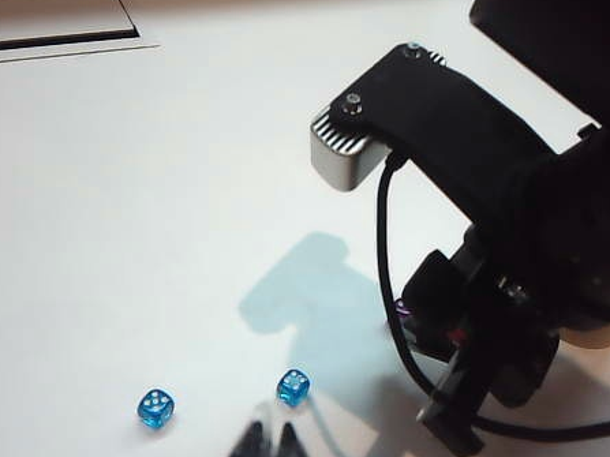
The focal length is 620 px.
**Question:** Estimate the distance between the fingertips and the blue dice at 292,389. (Unit: centimeters) A rough figure will do.
**Answer:** From the fingertips, the distance to the blue dice at 292,389 comes to 19cm.

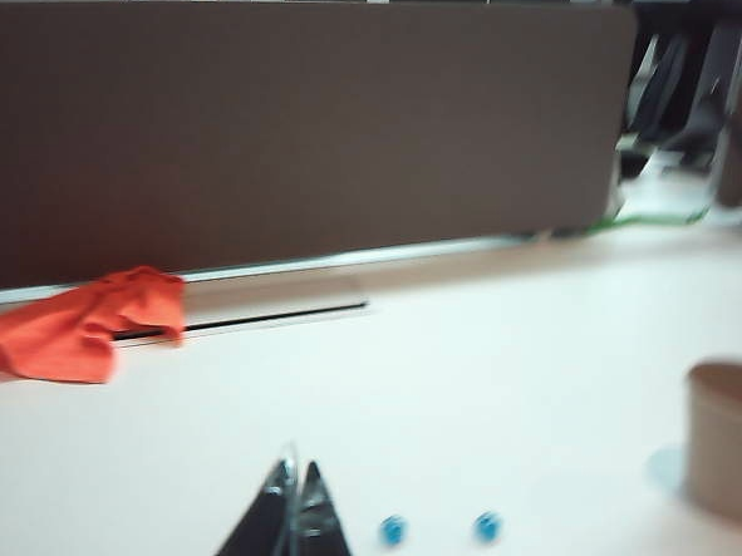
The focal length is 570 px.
**Question:** Estimate the distance between the fingertips and the blue dice at 394,525. (Unit: centimeters) A rough figure will do.
**Answer:** From the fingertips, the distance to the blue dice at 394,525 comes to 31cm.

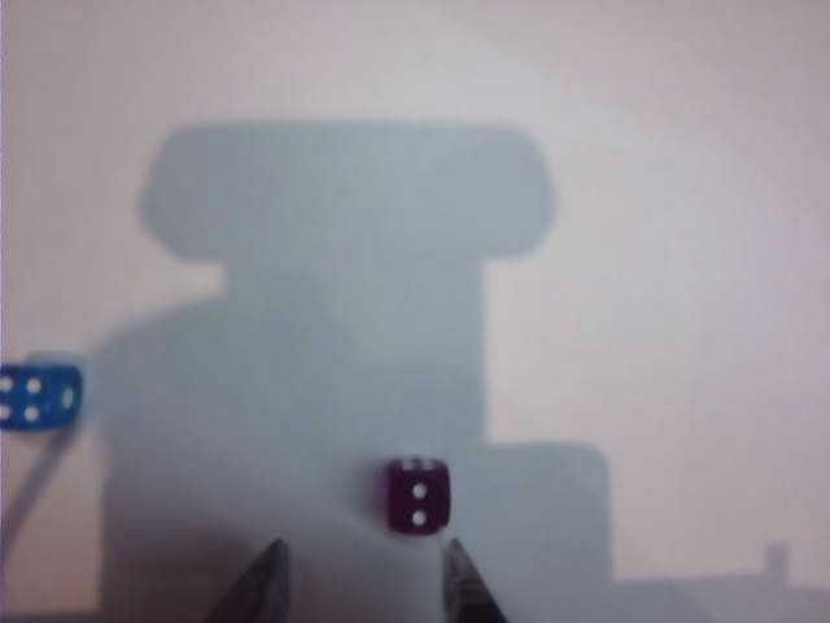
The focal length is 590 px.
**Question:** Estimate the distance between the fingertips and the die at 39,395. (Unit: centimeters) A rough figure will do.
**Answer:** From the fingertips, the distance to the die at 39,395 comes to 6cm.

